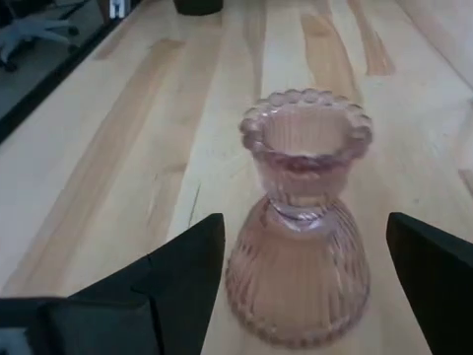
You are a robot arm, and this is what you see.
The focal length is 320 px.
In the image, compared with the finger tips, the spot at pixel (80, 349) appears lower.
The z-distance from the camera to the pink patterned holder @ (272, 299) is 138 millimetres.
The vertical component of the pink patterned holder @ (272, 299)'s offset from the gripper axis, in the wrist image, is 42 millimetres down.
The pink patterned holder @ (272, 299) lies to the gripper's left.
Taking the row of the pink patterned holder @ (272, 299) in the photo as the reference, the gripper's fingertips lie above it.
